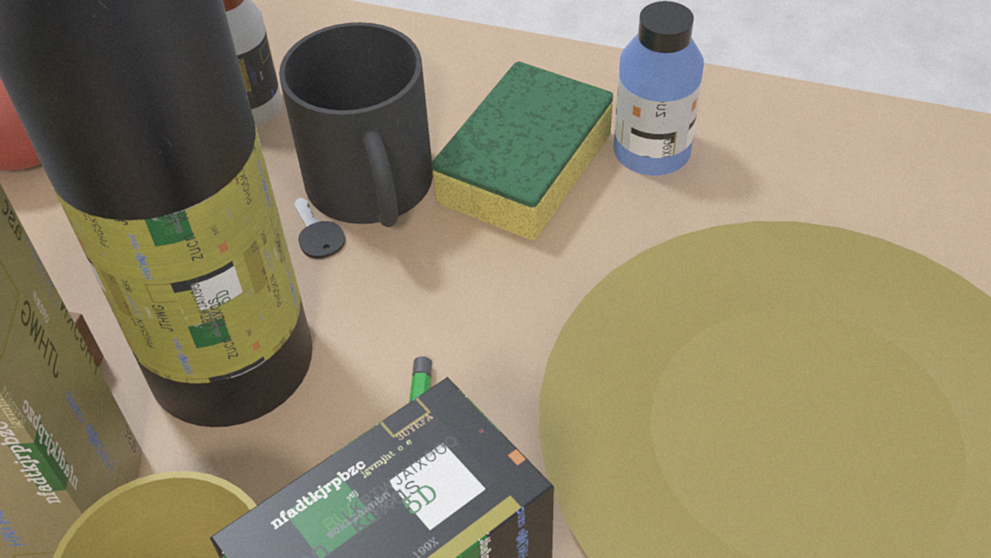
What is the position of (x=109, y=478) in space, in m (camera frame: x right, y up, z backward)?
(-0.176, -0.091, -0.500)

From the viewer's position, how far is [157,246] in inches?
17.80

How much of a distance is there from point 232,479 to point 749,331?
0.278 m

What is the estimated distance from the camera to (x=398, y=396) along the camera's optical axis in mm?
568

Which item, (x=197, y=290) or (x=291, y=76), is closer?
(x=197, y=290)

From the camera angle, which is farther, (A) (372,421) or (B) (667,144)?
(B) (667,144)

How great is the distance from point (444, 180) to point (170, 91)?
0.813 ft

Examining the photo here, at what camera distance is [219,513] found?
45.4 centimetres

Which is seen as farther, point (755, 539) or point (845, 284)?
point (845, 284)

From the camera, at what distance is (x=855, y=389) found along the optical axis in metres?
0.557

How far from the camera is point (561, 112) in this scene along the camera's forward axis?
0.653 meters

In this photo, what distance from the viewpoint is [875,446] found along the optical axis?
0.536 m

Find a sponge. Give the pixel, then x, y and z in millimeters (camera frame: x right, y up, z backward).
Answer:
(523, 149), at (16, 75, -634)

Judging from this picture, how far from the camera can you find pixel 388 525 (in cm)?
34.5

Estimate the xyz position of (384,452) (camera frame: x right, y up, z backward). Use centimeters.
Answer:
(-3.7, -5.7, -36.2)

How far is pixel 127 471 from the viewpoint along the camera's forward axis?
52.6 centimetres

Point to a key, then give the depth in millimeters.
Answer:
[318,234], 638 millimeters

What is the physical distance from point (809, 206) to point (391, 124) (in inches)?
9.83

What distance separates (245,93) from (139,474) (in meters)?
0.207
